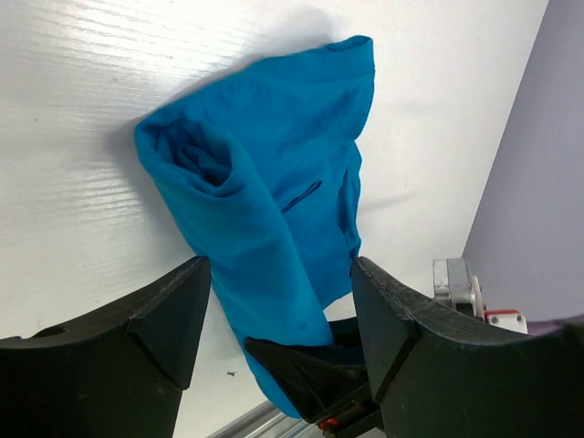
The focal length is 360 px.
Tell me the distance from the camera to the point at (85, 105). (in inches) 7.2 inches
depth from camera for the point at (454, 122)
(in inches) 18.6 inches
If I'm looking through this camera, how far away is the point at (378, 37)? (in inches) 12.4 inches
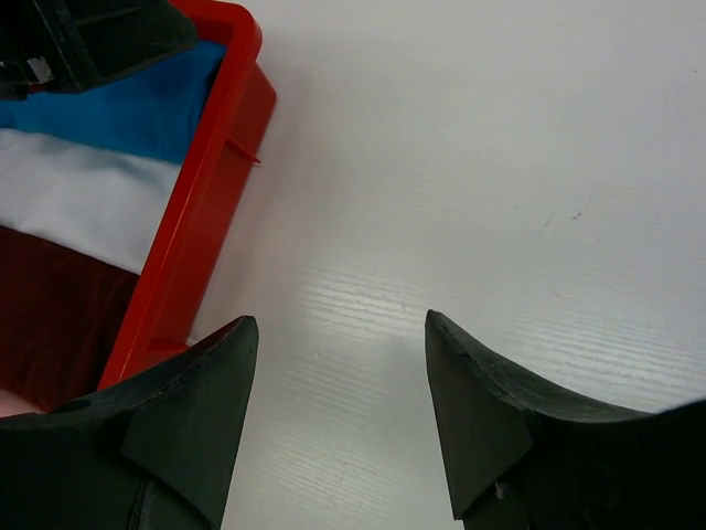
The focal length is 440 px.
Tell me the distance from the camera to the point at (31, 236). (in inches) 12.8 inches
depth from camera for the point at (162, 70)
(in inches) 11.0 inches
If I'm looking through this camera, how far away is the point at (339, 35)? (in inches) 13.1 inches
